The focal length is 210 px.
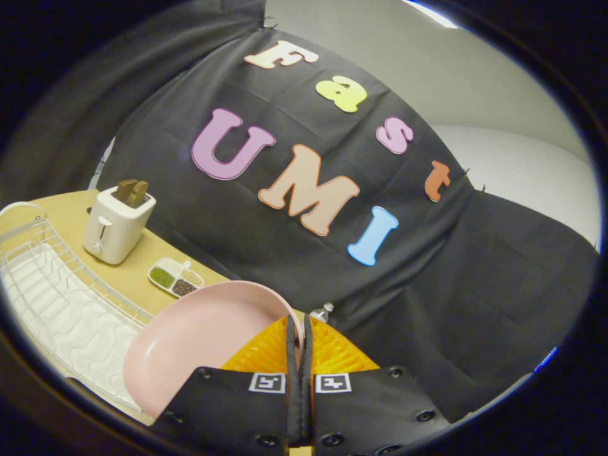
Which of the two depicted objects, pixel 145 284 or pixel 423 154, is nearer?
pixel 145 284

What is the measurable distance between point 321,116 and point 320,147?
17.9cm

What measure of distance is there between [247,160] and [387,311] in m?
1.117

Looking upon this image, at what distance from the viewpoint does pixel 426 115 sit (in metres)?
1.854

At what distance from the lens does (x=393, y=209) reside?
95.5 cm

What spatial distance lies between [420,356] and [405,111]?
1498mm

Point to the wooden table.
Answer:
(68,212)

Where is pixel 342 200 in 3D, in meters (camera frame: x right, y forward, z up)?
(0.165, 0.880, 0.137)

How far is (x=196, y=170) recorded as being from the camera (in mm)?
719

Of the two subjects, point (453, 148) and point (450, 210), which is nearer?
point (450, 210)

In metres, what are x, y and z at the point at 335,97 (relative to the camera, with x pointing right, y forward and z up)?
(0.154, 0.804, 0.721)

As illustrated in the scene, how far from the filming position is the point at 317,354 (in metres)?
0.084

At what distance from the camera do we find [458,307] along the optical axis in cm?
76.2

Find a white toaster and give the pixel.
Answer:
(116, 225)

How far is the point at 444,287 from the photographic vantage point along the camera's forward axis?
0.894 metres

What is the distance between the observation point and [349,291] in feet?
3.019

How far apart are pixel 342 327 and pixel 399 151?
109.9 cm

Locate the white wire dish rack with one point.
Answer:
(64,297)

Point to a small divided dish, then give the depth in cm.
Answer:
(175, 277), 51.3 cm

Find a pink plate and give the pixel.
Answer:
(197, 341)

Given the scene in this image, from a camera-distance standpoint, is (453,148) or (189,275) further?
(453,148)

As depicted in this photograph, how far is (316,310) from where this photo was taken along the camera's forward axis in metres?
0.613
